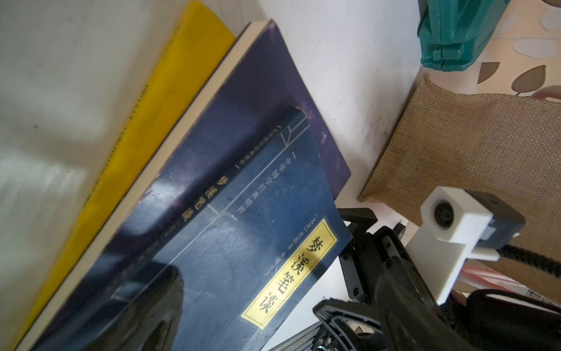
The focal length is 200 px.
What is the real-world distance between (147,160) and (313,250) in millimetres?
132

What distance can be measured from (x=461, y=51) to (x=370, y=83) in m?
0.12

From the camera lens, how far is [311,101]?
0.12 meters

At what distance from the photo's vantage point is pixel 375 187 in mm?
296

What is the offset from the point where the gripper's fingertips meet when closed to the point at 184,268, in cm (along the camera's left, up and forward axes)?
(4.8, 0.7, 0.2)

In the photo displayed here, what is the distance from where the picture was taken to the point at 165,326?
0.271 ft

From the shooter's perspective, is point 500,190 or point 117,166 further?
point 500,190

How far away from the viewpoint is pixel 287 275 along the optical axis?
153mm

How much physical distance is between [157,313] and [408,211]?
0.30m

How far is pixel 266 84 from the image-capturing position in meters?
0.09

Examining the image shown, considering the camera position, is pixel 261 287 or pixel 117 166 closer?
pixel 117 166

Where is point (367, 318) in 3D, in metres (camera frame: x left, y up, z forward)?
(-0.069, -0.105, 0.153)

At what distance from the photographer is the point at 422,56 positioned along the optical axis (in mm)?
257

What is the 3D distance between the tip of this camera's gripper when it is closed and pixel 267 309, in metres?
0.07

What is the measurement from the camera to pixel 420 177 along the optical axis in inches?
10.77

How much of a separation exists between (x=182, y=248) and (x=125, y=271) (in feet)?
0.08

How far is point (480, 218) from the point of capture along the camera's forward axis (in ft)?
0.49

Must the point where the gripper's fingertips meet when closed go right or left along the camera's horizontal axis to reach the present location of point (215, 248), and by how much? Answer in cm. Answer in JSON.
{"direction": "left", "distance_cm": 3.4}

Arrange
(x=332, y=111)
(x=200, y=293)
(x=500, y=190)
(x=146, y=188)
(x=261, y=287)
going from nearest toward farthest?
1. (x=146, y=188)
2. (x=200, y=293)
3. (x=261, y=287)
4. (x=332, y=111)
5. (x=500, y=190)

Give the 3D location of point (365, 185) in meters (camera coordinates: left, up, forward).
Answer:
(-0.133, -0.015, 0.303)

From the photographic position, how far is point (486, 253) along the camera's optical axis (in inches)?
6.47

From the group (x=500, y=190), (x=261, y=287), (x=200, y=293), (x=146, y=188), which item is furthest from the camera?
(x=500, y=190)

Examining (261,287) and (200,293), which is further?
(261,287)

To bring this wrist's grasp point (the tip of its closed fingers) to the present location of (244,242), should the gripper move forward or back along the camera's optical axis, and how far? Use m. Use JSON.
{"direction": "forward", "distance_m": 0.020}

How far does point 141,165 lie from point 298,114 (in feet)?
0.26

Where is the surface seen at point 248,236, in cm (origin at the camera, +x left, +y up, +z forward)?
(1.9, -3.4, 11.5)

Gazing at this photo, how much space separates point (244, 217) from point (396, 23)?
225mm
